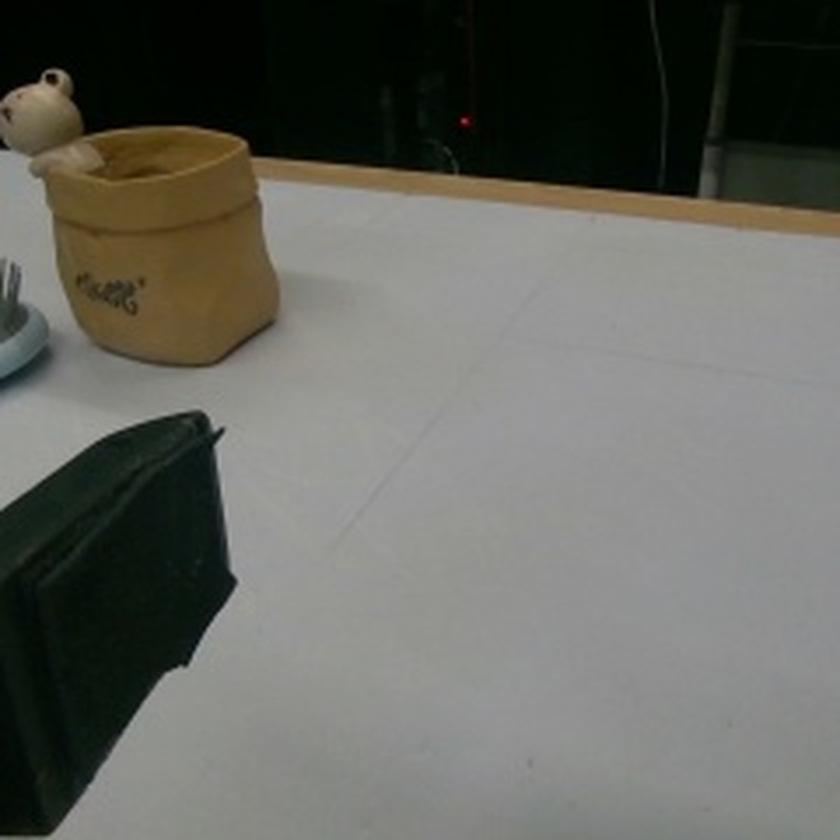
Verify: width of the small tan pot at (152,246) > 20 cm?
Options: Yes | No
No
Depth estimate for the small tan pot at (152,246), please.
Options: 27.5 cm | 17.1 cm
27.5 cm
